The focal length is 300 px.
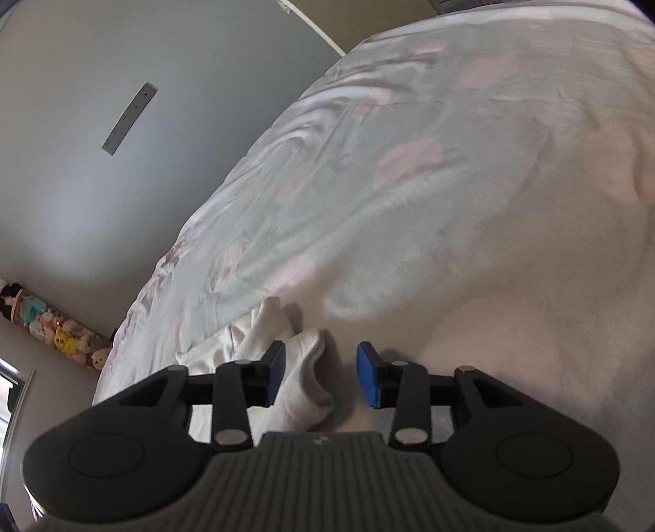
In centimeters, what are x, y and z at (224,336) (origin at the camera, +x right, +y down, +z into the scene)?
(-9.9, 6.2, 29.9)

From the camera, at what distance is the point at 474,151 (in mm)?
194

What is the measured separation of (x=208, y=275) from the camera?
18.48 inches

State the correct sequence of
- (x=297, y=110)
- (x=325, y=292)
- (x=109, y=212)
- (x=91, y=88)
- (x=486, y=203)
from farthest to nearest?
(x=109, y=212) > (x=91, y=88) > (x=297, y=110) > (x=325, y=292) > (x=486, y=203)

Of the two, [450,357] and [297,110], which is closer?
[450,357]

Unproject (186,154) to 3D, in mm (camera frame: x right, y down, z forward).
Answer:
(-724, -652, 1448)

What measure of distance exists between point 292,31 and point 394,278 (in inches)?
63.19

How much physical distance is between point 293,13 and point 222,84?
0.536m

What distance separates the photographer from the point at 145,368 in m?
0.506

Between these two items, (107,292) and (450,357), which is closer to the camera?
(450,357)

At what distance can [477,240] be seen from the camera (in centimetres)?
16.2

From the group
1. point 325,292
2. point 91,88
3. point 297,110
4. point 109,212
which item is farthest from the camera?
point 109,212

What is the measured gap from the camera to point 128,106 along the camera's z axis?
121.0cm

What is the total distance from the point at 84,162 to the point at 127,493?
75.62 inches

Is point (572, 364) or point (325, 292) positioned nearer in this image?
point (572, 364)

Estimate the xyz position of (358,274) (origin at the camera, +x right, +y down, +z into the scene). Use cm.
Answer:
(2.6, -0.1, 21.9)

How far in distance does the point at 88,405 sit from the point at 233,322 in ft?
6.922

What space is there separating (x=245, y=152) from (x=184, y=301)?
4.065 feet

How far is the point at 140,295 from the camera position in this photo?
93.0 cm

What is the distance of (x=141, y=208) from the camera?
1516 mm

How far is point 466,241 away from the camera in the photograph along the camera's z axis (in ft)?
0.548

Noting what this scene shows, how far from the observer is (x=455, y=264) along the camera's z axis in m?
0.166

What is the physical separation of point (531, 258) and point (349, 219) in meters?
0.158
